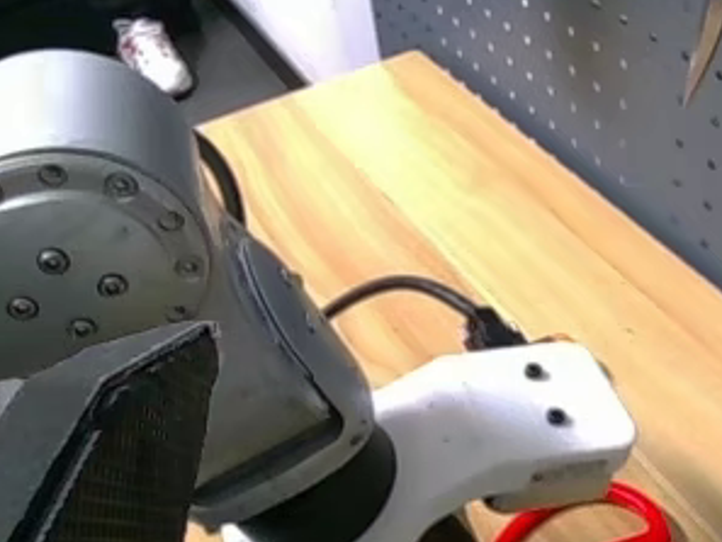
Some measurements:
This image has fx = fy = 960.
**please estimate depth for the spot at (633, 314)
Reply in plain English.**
The camera is 47.0 cm from the spot at (633, 314).

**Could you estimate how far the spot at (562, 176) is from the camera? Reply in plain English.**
Somewhere near 57.8 cm.

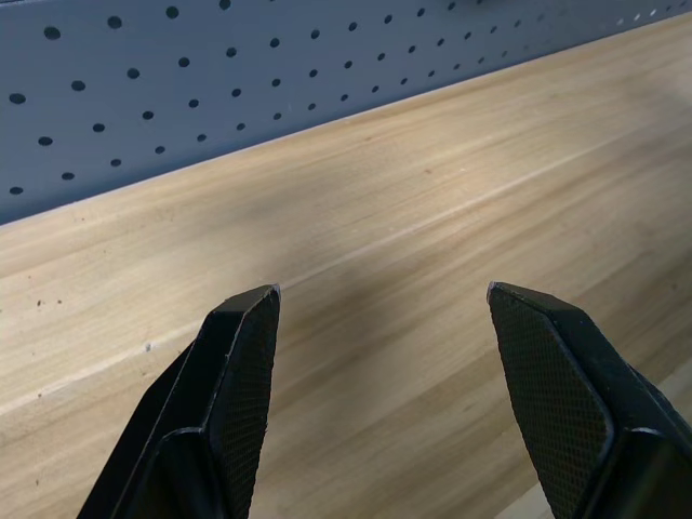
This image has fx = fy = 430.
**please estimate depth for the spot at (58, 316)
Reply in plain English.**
The camera is 20.6 cm from the spot at (58, 316).

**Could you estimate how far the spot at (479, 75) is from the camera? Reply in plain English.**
Somewhere near 37.2 cm.

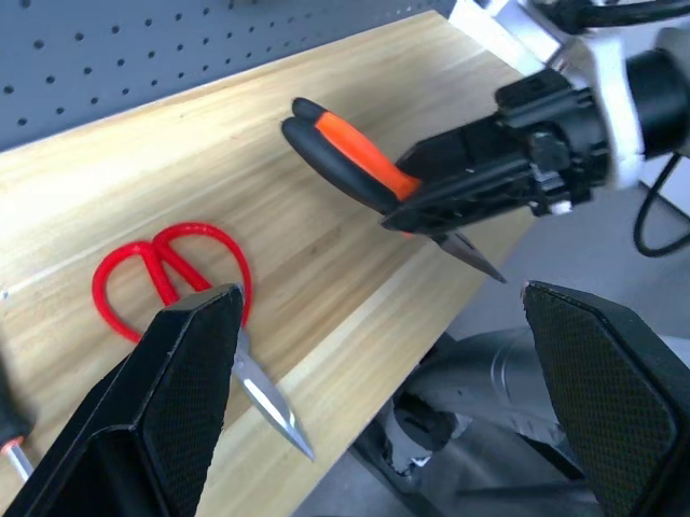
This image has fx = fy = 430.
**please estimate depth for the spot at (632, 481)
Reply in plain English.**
The camera is 6.5 cm from the spot at (632, 481).

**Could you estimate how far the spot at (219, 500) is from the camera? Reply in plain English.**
Somewhere near 21.6 cm.

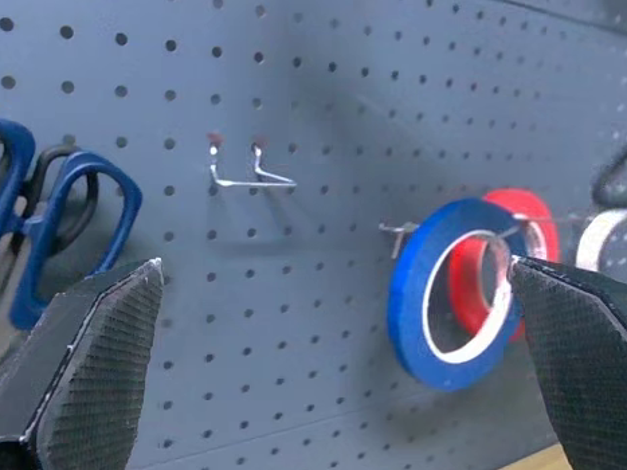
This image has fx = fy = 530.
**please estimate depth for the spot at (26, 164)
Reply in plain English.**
The camera is 20.9 cm from the spot at (26, 164).

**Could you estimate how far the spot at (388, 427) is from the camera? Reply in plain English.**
Somewhere near 41.7 cm.

